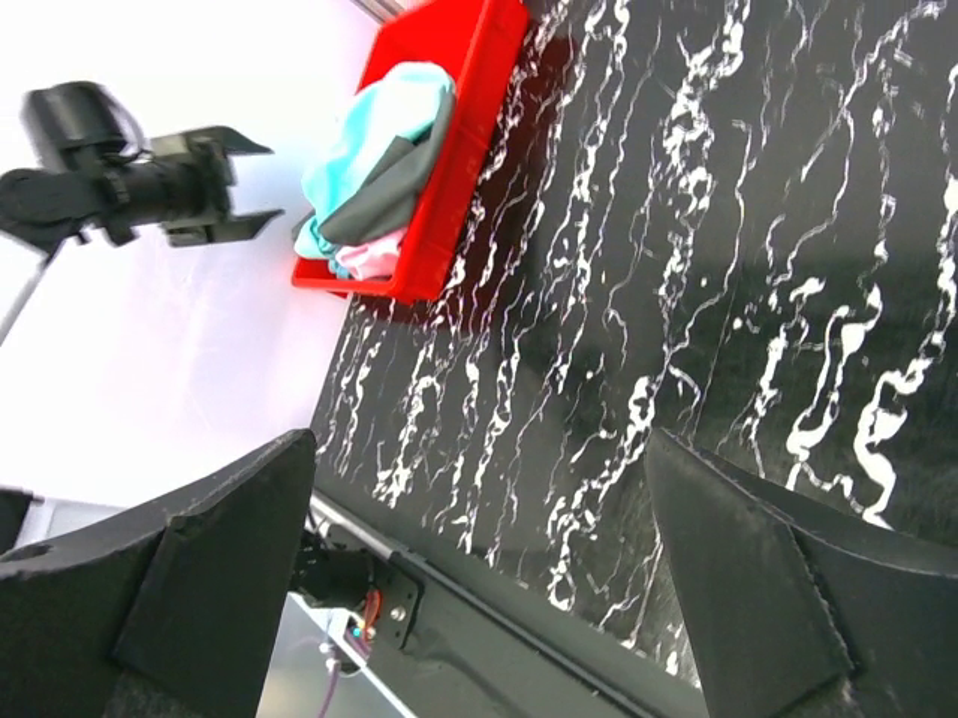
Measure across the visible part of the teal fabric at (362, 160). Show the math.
Real size ≈ 28.8 cm
Endpoints: (308, 258), (416, 63)
Apparent size = √((416 − 308)² + (258 − 63)²) = 223 px
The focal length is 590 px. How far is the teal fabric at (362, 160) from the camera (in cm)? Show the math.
Distance from the camera = focal length × real size ÷ apparent size = 590 × 28.8 ÷ 223 = 76.2 cm
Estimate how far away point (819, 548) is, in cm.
7.5
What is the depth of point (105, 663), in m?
0.07
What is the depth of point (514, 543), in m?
0.54
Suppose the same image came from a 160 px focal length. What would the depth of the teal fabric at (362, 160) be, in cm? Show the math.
Distance from the camera = focal length × real size ÷ apparent size = 160 × 28.8 ÷ 223 = 20.7 cm
